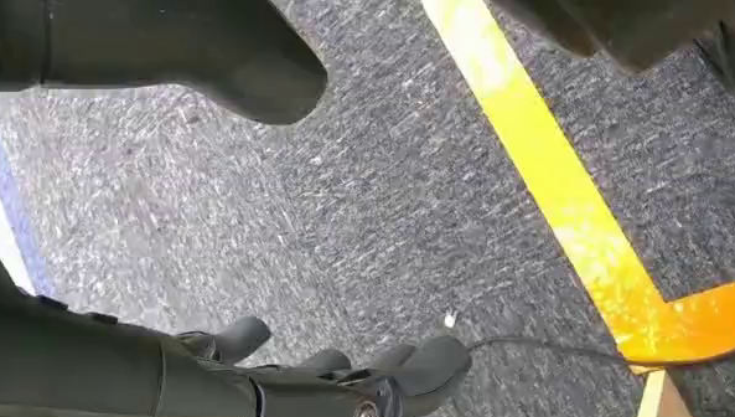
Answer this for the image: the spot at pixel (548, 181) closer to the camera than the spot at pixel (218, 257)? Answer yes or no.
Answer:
yes
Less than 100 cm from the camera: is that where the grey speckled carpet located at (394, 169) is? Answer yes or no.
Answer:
yes
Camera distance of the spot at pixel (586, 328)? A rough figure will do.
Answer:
The depth of the spot at pixel (586, 328) is 62 cm.
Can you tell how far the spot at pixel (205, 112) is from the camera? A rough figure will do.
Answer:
The picture puts the spot at pixel (205, 112) at a depth of 87 cm.
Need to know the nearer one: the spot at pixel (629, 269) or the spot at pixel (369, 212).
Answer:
Between the spot at pixel (629, 269) and the spot at pixel (369, 212), the lens is nearest to the spot at pixel (629, 269).
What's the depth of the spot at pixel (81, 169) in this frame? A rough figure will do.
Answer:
From the lens, the spot at pixel (81, 169) is about 107 cm away.
